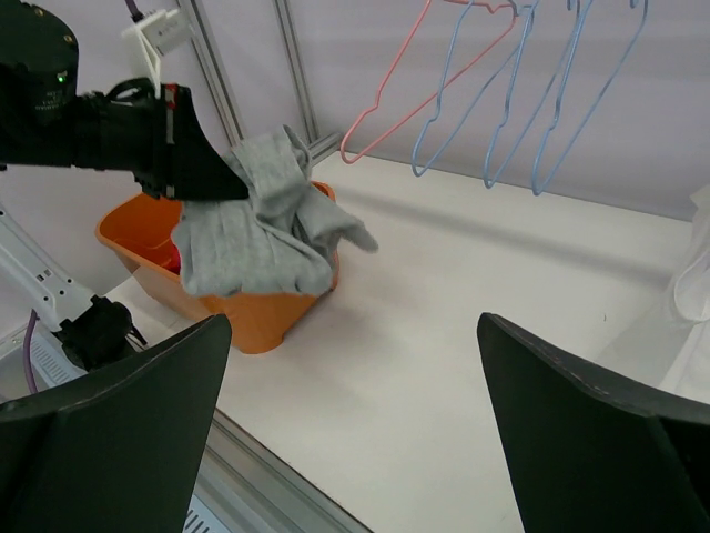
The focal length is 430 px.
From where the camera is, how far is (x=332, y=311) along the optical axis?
719mm

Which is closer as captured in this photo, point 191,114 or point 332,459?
point 191,114

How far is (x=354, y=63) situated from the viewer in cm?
101.8

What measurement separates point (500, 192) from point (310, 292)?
60.7 cm

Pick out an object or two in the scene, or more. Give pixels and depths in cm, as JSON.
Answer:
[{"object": "bin", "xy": [261, 315], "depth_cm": 61.2}]

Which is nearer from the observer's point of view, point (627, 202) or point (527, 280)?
point (527, 280)

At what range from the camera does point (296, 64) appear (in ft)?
3.652

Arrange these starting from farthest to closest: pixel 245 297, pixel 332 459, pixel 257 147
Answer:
pixel 245 297, pixel 332 459, pixel 257 147

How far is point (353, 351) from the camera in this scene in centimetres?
64.8

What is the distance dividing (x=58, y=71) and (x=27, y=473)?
1.021ft

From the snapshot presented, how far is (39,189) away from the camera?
2.484 ft

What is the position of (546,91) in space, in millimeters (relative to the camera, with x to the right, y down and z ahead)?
(345, -327, 778)

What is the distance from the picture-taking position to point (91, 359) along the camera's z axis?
0.574 metres

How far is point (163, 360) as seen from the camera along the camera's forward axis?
101mm

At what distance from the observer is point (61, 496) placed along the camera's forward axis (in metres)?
0.068

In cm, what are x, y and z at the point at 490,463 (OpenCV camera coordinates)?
(15.4, 21.9, 49.3)

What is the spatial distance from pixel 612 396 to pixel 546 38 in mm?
838

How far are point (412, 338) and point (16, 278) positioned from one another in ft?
1.717
